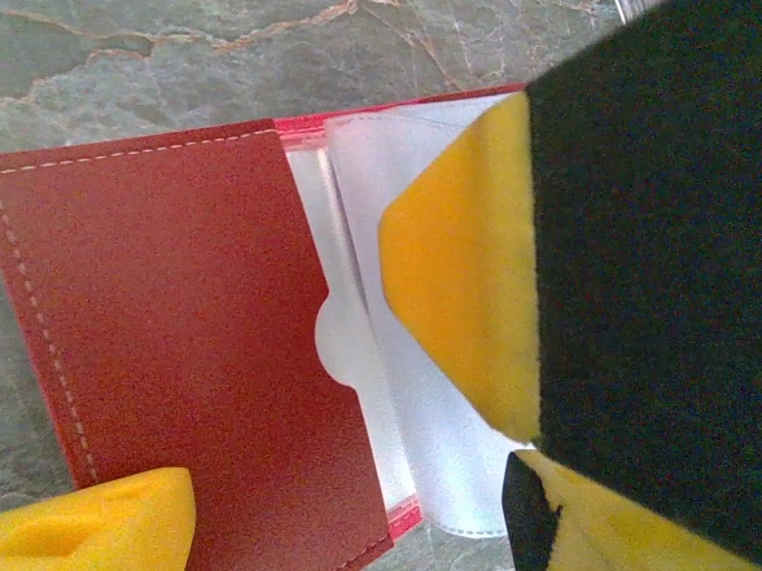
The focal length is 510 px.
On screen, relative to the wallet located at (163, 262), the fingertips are lower.
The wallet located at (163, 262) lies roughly 2.1in from the fingertips.
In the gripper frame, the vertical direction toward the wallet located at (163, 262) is up.
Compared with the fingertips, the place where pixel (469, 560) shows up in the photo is lower.
